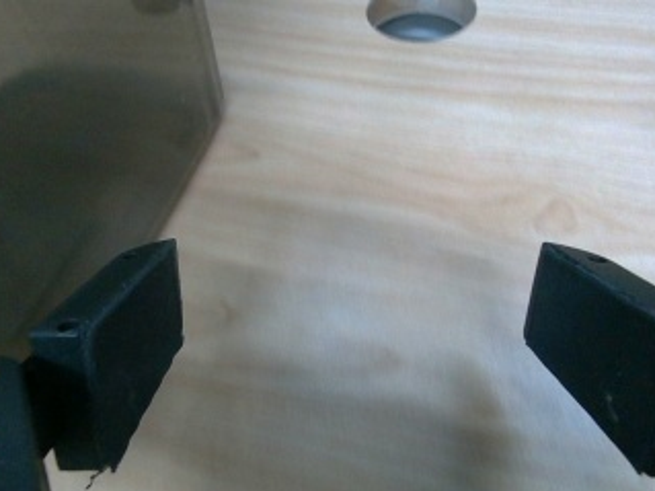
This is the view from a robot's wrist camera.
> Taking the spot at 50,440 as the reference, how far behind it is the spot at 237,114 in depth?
0.122 m
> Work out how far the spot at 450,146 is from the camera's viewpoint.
0.163 m
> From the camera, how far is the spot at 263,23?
0.215 m
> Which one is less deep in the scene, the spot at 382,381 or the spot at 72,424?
The spot at 72,424
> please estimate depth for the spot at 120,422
0.068 m
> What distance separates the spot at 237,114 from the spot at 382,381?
0.122 m
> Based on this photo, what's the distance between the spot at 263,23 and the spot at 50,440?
0.205 m
